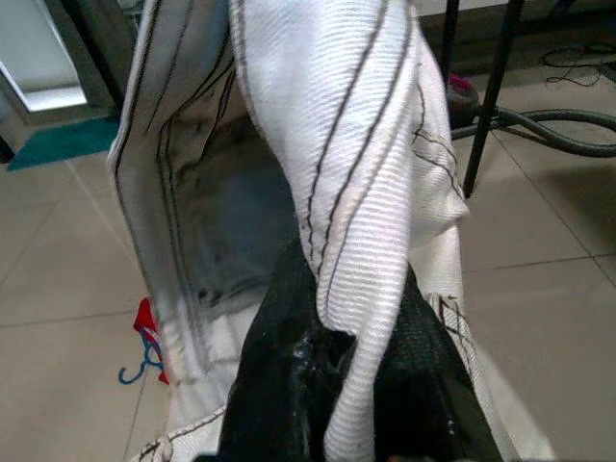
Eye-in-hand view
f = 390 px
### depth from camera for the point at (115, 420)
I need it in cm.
The point at (115, 420) sits about 76.2 centimetres away.

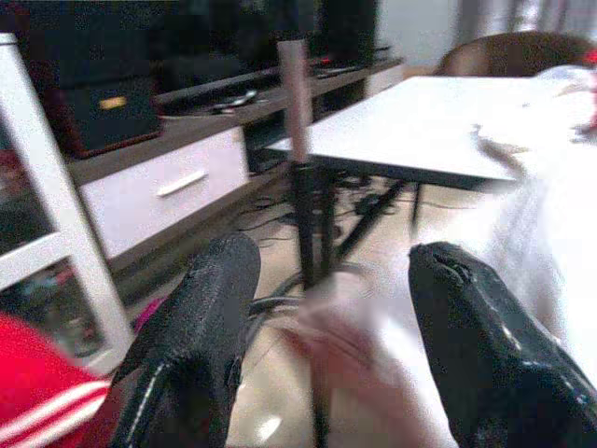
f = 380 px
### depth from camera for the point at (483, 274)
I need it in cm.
The point at (483, 274) sits about 7.5 centimetres away.

